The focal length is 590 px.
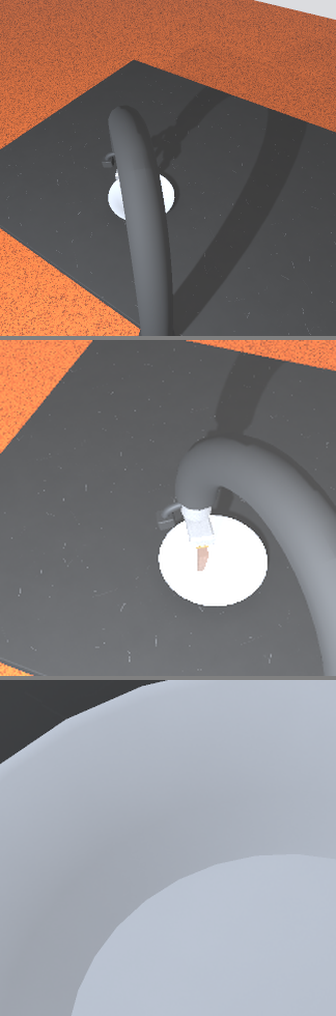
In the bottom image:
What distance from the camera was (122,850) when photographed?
15.9cm

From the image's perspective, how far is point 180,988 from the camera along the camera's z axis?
0.553 ft

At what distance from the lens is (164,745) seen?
0.144 meters

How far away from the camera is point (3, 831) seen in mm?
153

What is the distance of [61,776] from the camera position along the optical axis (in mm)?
148

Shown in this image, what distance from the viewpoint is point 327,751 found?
13.9 centimetres

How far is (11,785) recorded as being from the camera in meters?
0.148

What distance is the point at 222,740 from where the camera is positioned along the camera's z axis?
142 millimetres

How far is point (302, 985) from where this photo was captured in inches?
6.38
